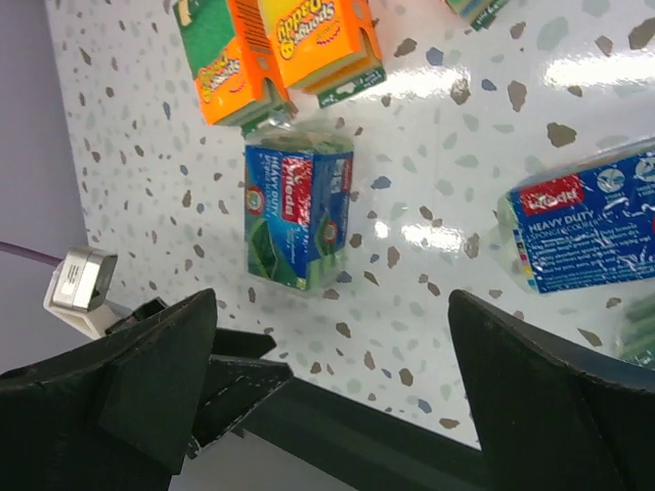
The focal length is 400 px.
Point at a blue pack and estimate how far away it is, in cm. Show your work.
Location: (583, 217)
Edges: (578, 165), (600, 284)
Apparent size = √((600 − 578)² + (284 − 165)²) = 121 px
Physical size ≈ 6.5 cm
Depth = focal length × physical size / apparent size = 400 × 6.5 / 121 = 21.5 cm
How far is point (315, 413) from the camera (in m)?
0.463
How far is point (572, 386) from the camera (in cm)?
7.2
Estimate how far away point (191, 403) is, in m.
0.123
